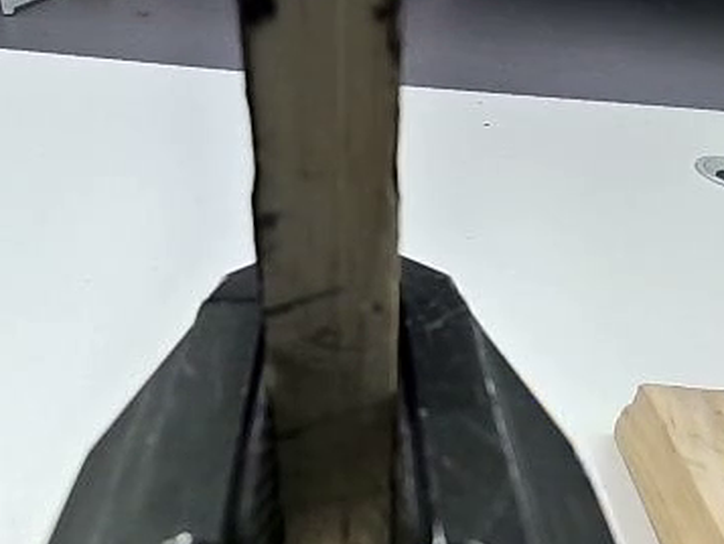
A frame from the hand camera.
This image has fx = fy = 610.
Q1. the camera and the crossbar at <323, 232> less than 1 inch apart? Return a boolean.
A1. False

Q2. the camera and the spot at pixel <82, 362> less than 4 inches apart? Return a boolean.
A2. False

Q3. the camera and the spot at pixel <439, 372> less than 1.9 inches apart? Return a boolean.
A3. False

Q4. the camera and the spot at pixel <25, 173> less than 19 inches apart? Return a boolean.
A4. True

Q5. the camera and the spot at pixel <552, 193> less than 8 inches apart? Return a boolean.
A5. False

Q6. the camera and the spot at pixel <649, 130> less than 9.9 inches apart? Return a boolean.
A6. False

